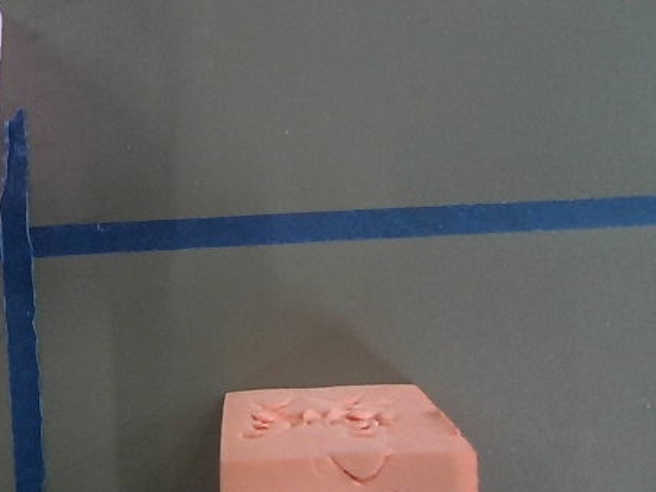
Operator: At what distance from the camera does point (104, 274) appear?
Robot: It's about 20.8 centimeters away.
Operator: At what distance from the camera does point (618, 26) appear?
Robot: It's about 22.4 centimeters away.
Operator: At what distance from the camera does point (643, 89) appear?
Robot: It's about 22.7 centimeters away.
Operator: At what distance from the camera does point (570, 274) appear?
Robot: It's about 22.8 centimeters away.
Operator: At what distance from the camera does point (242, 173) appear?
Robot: It's about 21.2 centimeters away.
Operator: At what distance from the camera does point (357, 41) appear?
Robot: It's about 21.4 centimeters away.
